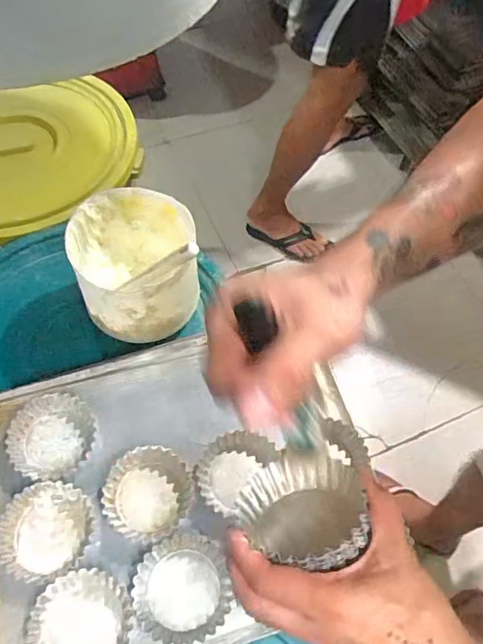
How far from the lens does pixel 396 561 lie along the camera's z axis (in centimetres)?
31.8

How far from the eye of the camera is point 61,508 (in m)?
0.544

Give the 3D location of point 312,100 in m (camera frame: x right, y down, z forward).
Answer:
(0.155, -0.479, 1.055)

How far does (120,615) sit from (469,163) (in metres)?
0.521

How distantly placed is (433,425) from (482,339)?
1.389ft

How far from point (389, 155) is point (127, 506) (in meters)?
1.448

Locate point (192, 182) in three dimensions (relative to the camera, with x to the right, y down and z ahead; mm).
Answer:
(-161, -453, 1586)

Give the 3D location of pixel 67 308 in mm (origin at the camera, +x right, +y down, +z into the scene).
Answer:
(-254, -19, 713)

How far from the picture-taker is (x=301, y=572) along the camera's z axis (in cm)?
31.2

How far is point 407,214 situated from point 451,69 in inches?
41.29

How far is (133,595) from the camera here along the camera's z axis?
1.617 ft

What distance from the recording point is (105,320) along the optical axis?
0.622 meters

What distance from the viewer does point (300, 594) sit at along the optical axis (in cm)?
30.1

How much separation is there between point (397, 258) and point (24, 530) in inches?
18.75

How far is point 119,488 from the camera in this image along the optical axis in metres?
0.561

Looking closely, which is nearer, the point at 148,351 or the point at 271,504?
the point at 271,504

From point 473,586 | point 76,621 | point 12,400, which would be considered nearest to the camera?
point 76,621

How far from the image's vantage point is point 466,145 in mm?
330

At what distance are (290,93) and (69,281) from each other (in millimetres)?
1293

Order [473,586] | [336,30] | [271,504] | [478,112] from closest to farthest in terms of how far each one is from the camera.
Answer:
[478,112] → [271,504] → [336,30] → [473,586]

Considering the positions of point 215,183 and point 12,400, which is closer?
point 12,400

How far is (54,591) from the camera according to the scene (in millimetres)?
490
